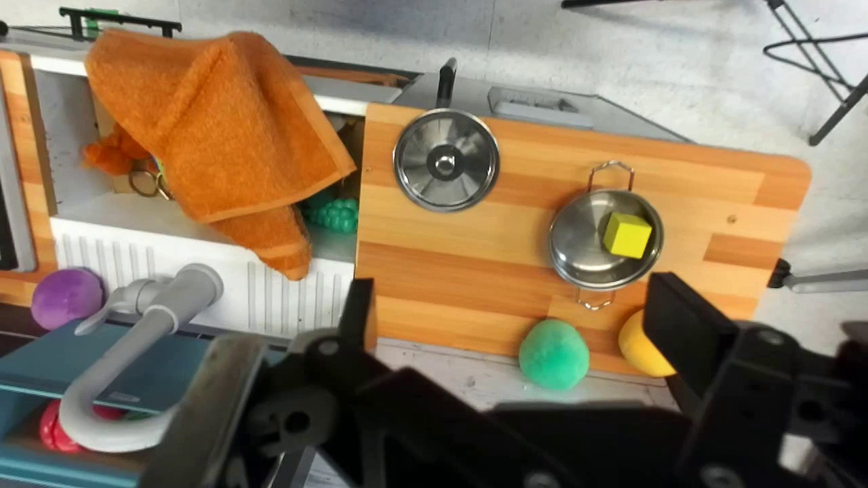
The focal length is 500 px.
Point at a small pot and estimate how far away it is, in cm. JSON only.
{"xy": [590, 258], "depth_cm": 51.7}
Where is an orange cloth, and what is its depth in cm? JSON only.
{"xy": [224, 136], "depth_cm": 44.1}
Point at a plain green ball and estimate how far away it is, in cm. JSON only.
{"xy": [554, 354], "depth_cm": 53.2}
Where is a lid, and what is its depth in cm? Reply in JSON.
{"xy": [446, 161], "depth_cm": 49.1}
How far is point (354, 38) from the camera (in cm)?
107.9
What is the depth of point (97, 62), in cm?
46.2
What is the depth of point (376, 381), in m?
0.094
